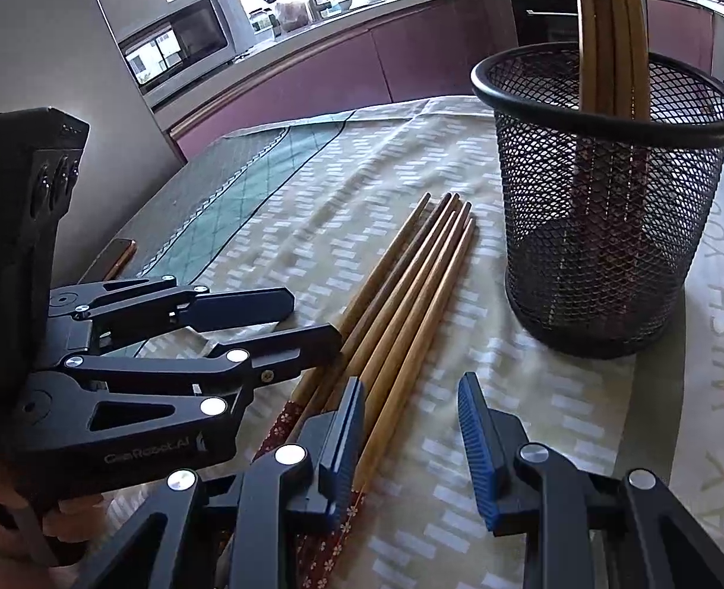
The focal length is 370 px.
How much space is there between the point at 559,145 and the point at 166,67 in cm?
100.5

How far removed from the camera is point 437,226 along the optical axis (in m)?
0.194

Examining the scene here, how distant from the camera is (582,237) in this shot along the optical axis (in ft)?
0.291

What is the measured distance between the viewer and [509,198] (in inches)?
4.36

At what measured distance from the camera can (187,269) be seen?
0.267m

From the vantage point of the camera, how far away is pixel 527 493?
6.6 cm

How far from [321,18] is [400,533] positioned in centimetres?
179.9

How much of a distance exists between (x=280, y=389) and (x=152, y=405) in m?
0.080

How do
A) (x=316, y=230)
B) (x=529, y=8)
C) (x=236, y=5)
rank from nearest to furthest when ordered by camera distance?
(x=316, y=230)
(x=236, y=5)
(x=529, y=8)

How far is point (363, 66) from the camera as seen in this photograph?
3.203 feet

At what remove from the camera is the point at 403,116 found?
0.309m

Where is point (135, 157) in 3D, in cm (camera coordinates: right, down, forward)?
(-39.0, -22.6, 49.7)

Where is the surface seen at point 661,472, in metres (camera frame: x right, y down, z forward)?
(0.099, 0.062, 0.081)

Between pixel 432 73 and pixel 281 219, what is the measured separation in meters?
1.384

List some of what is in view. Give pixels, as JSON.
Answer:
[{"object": "black mesh basket", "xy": [607, 220]}]

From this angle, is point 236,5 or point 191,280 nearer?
point 191,280

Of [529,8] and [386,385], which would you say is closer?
[386,385]

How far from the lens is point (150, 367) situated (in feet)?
0.335
